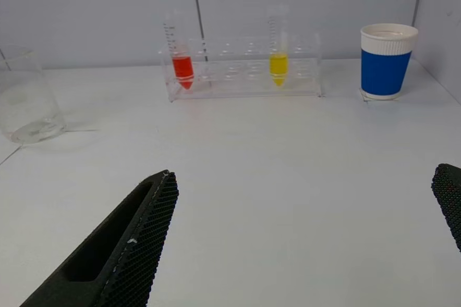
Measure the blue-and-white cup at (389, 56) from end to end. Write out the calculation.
True size ≈ 10.8 cm
Endpoints: (389, 23), (389, 99)
Size in the image = 99 - 23 = 76 px
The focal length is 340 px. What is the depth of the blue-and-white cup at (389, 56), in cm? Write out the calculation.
Depth = focal length * true size / size in the image = 340 * 10.8 / 76 = 48.3 cm
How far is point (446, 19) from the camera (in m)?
0.515
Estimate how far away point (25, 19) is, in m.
0.623
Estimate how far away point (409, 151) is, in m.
0.393
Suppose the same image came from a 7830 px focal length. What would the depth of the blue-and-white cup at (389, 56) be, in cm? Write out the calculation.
Depth = focal length * true size / size in the image = 7830 * 10.8 / 76 = 1112.7 cm
